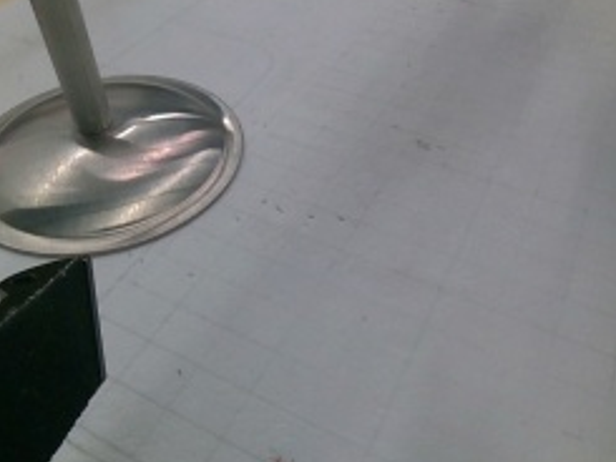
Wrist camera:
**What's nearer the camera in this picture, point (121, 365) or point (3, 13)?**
point (121, 365)

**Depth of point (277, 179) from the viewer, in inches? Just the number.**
11.1

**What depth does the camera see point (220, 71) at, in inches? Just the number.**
13.8

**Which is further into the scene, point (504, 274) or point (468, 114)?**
point (468, 114)

